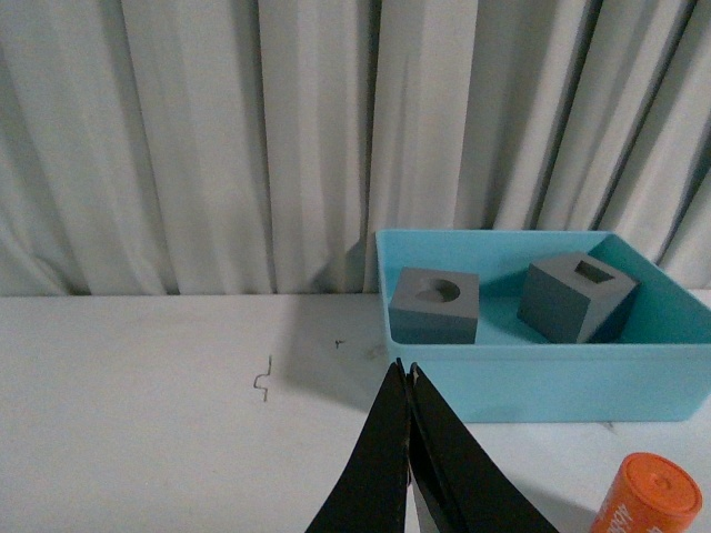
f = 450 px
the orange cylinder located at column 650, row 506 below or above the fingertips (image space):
Below.
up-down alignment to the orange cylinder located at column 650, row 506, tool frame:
19.0 cm down.
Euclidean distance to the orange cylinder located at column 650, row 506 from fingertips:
27.1 cm.
